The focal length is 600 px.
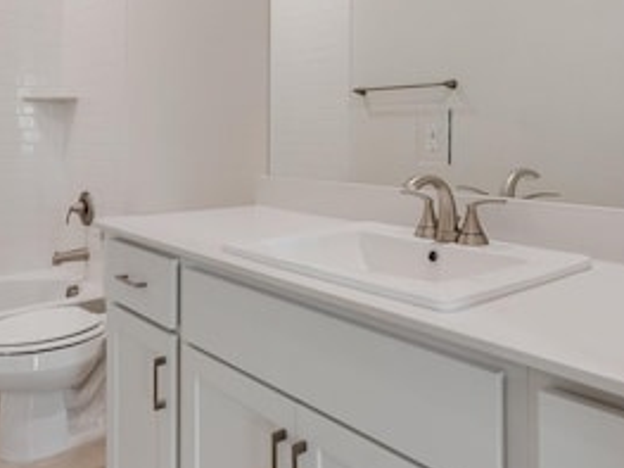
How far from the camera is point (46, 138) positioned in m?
3.04

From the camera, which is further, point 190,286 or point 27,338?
point 27,338

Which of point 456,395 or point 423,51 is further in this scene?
point 423,51

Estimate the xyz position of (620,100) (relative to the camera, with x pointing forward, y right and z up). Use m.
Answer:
(1.15, 0.55, 0.25)

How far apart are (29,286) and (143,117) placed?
1.20 m

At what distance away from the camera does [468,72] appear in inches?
53.7

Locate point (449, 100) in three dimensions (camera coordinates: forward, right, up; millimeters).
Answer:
(1403, 308, 314)

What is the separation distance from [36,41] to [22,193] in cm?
80

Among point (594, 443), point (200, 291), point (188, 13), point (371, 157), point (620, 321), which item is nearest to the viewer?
point (594, 443)

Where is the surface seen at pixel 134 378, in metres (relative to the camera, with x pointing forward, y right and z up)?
(1.51, -0.44, -0.34)

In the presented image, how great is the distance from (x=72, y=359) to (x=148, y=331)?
0.83m

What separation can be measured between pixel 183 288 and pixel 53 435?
50.0 inches

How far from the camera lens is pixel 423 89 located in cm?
145

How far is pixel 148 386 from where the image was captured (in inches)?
57.2

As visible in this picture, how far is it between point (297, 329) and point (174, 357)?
432 millimetres

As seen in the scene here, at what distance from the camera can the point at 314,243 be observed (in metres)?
1.36

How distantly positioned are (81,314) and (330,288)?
1.64 meters

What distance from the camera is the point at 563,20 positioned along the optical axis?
47.2 inches

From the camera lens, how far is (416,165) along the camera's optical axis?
1.47 m

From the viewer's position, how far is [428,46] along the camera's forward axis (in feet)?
4.69

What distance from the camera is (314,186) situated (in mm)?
1700

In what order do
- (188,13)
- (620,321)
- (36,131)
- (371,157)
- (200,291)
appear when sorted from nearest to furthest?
(620,321)
(200,291)
(371,157)
(188,13)
(36,131)

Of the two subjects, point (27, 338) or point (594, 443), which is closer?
point (594, 443)
